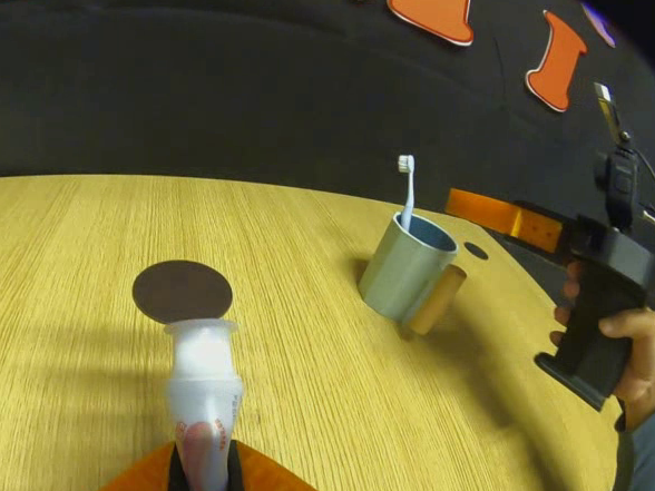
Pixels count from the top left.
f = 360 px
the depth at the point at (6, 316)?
It's 21.5 cm away.

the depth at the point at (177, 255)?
It's 37.3 cm away.

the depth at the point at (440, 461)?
It's 25.3 cm away.

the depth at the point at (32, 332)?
It's 21.6 cm away.

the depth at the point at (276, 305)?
It's 35.7 cm away.

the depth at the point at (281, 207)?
It's 55.6 cm away.

